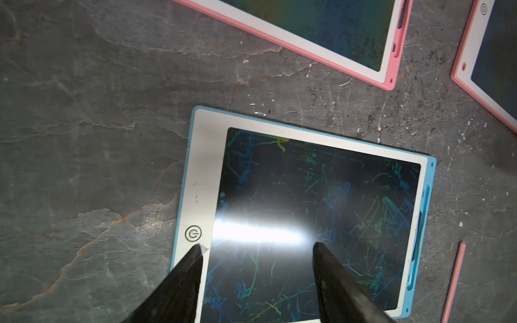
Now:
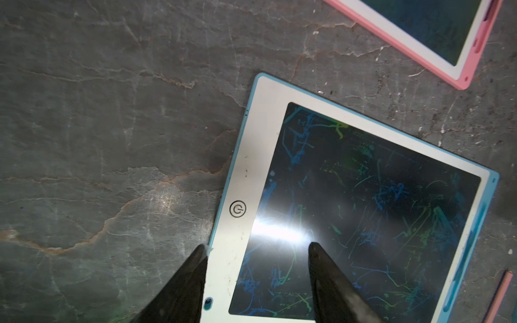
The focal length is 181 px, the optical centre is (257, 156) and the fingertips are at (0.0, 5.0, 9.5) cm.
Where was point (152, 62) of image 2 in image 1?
[89, 111]
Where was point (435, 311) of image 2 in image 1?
[400, 291]
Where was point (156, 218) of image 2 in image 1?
[113, 256]
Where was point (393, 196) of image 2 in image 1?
[342, 195]
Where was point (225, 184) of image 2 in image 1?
[178, 213]
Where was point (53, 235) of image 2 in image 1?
[8, 292]
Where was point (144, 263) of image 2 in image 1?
[107, 302]
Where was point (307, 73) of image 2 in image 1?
[243, 98]
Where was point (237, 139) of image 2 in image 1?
[184, 168]
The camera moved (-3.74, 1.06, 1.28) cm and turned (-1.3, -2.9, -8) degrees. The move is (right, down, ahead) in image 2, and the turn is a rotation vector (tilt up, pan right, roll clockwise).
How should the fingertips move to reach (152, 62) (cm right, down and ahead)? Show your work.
Match in image 1: (89, 111)
Lens distortion: small
Without the rotation = (89, 111) rotated by (1.3, 2.9, 8) degrees = (112, 87)
Disparity in x = 112 - 152 = -40 px
Pixels from centre = 112 - 257 = -145 px
Depth = (focal length · move right - pixels from centre · move ahead) / disparity = (181 · (-3.74) - (-145) · 1.28) / (-40) = (-676.94 - (-185.6)) / (-40) = -491.34 / (-40) = 12.3 cm
Right of the camera ≈ -7.2 cm
Down from the camera ≈ -6.0 cm
Offset = (right, down, depth) - fingertips = (-7.2, -6.0, 12.3) - (0.0, 5.0, 9.5) = (-7.2, -11.0, 2.8) cm
If I closed now, would that point be between the fingertips? no
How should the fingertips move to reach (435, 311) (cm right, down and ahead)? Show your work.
Match in image 1: (400, 291)
Lens distortion: small
Without the rotation = (400, 291) rotated by (1.3, 2.9, 8) degrees = (392, 309)
Disparity in x = 392 - 435 = -43 px
Pixels from centre = 392 - 257 = 135 px
Depth = (focal length · move right - pixels from centre · move ahead) / disparity = (181 · (-3.74) - 135 · 1.28) / (-43) = (-676.94 - 172.8) / (-43) = -849.74 / (-43) = 19.8 cm
Right of the camera ≈ 19.6 cm
Down from the camera ≈ 15.9 cm
Offset = (right, down, depth) - fingertips = (19.6, 15.9, 19.8) - (0.0, 5.0, 9.5) = (19.6, 10.9, 10.3) cm
If I closed now, would that point be between the fingertips? no
